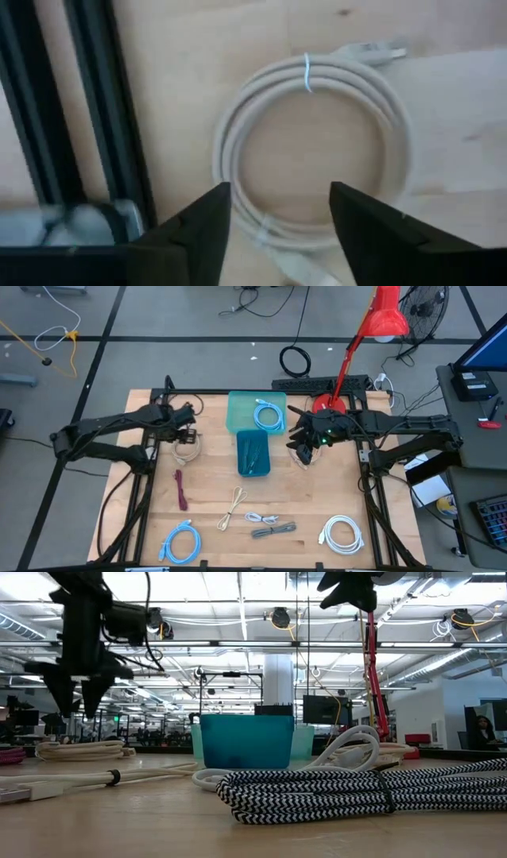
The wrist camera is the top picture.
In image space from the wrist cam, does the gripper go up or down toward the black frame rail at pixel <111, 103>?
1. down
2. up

2

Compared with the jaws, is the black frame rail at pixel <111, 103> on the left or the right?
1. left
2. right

1

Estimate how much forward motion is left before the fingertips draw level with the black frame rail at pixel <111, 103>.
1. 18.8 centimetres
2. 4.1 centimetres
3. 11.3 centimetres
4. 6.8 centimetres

4

